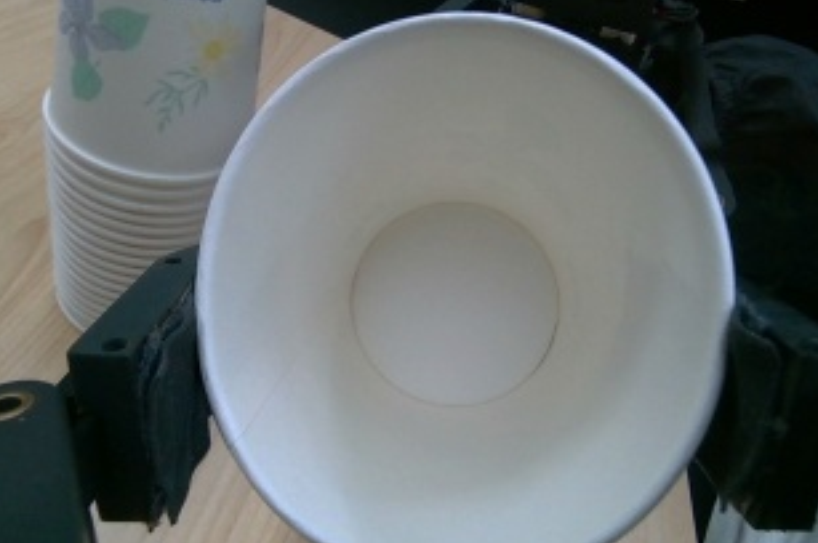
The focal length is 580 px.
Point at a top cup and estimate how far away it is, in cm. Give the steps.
Position in the image: (153, 99)
Edge pixels: (56, 49), (255, 67)
Apparent size = √((255 − 56)² + (67 − 49)²) = 200 px
Actual size ≈ 5.8 cm
Depth = focal length × actual size ÷ apparent size = 580 × 5.8 ÷ 200 = 16.8 cm
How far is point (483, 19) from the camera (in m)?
0.081
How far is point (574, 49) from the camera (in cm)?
8.0
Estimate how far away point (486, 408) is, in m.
0.122
